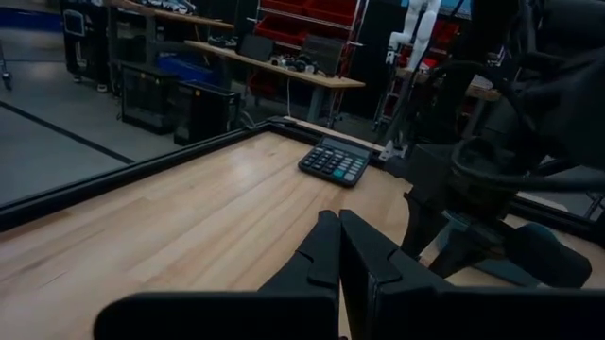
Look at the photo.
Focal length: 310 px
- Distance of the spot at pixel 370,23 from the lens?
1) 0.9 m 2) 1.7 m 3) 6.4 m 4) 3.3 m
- 4) 3.3 m
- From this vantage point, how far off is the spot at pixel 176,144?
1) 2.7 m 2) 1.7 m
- 1) 2.7 m
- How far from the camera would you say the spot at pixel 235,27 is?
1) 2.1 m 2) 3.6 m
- 2) 3.6 m
